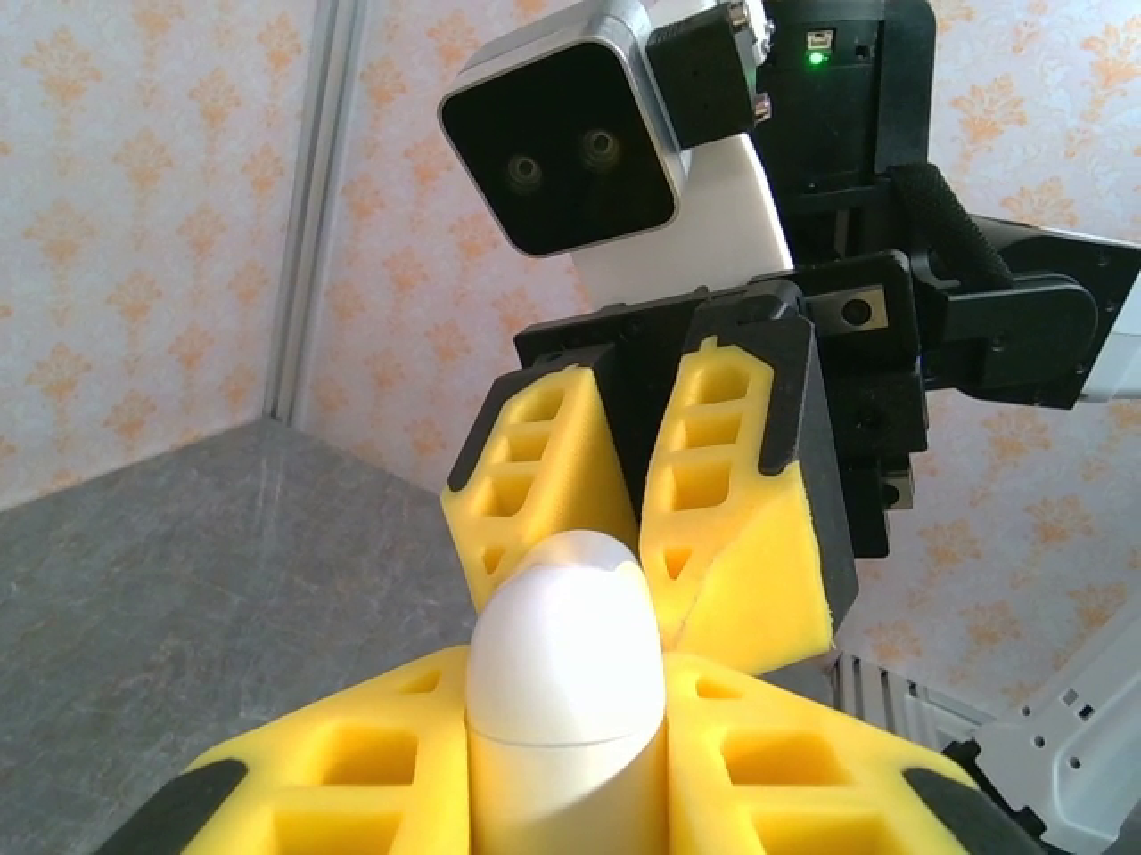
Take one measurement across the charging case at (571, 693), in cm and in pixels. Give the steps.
Real span ≈ 2.1 cm
Endpoints: (468, 695), (665, 692)
Apparent span = √((665 - 468)² + (695 - 692)²) = 197 px
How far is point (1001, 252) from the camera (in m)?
0.215
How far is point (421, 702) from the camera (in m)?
0.077
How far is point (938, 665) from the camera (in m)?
0.716
